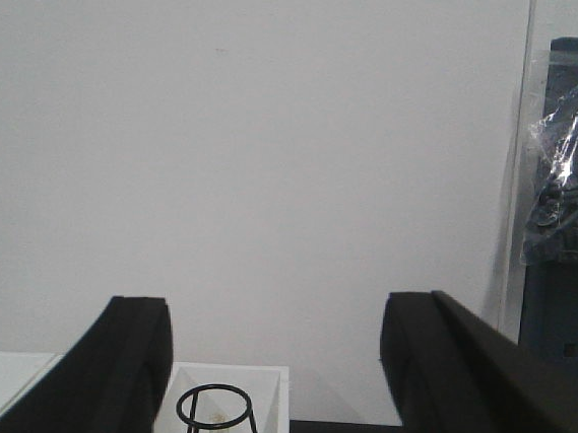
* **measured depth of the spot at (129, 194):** 71 centimetres.
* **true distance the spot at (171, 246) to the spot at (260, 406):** 25 centimetres.
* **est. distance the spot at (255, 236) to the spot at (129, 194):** 19 centimetres.
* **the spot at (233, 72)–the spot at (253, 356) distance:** 41 centimetres.
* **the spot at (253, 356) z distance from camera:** 75 centimetres.
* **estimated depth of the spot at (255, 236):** 72 centimetres.
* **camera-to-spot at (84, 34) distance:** 67 centimetres.
